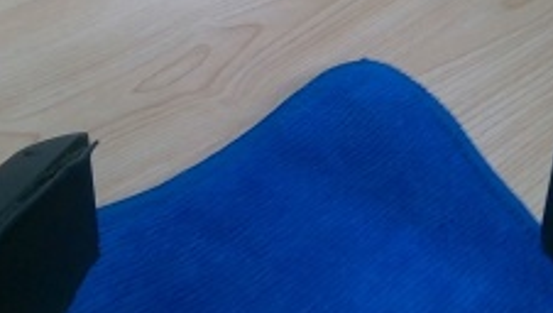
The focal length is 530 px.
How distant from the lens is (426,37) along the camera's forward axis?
0.764 ft

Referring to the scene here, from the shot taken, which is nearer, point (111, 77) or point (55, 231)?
point (55, 231)

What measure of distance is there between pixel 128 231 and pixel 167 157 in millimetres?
32

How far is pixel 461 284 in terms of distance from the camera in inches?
6.96

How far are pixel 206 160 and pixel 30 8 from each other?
103 mm

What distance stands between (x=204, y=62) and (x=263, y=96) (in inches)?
1.10

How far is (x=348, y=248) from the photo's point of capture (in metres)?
0.18

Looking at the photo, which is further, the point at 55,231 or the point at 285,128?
the point at 285,128

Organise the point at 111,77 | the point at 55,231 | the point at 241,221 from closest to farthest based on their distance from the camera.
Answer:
1. the point at 55,231
2. the point at 241,221
3. the point at 111,77

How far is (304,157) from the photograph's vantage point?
0.615 feet

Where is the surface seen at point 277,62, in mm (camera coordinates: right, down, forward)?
(0, -39, 215)

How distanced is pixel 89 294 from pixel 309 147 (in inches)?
3.37

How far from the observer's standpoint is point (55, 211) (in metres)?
0.08

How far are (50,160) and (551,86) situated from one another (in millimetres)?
212

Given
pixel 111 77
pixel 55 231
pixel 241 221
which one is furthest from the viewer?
pixel 111 77

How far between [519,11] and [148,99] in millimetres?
177

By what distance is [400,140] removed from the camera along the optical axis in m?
0.19

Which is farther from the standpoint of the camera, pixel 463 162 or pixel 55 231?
pixel 463 162

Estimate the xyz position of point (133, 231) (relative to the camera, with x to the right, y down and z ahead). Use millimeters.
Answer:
(-45, 23, 167)

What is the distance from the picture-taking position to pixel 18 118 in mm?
187

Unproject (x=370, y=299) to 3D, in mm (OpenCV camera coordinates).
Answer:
(29, 45, 171)

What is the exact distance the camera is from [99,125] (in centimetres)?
19.0

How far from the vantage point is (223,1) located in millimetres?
228
